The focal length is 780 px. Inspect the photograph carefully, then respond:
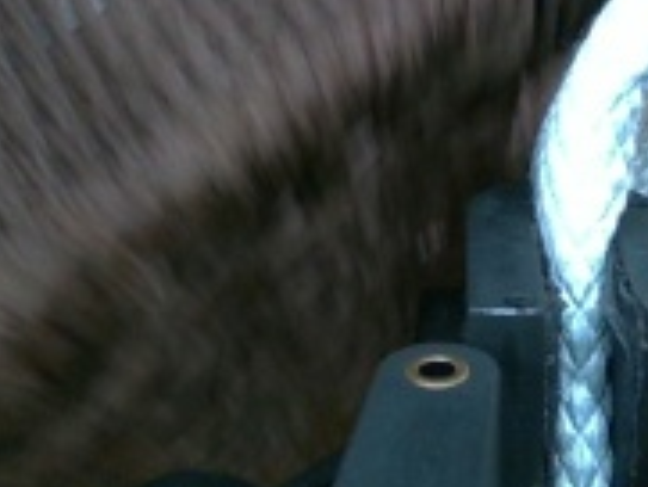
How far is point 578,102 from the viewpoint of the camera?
87 millimetres

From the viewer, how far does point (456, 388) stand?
6.8 centimetres

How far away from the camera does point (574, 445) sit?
0.082m

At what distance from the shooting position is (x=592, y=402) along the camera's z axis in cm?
8.2

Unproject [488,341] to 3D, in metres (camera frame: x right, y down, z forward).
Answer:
(0.016, 0.010, 0.076)

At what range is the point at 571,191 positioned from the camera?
0.087 m

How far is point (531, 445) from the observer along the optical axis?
7.7 cm

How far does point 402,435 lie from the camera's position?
63mm

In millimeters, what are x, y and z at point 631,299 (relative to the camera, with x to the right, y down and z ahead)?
(31, 6, 75)

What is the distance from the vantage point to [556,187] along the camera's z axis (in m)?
0.088

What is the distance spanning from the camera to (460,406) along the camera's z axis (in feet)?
0.214

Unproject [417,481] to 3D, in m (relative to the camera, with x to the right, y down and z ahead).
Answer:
(0.007, 0.017, 0.058)
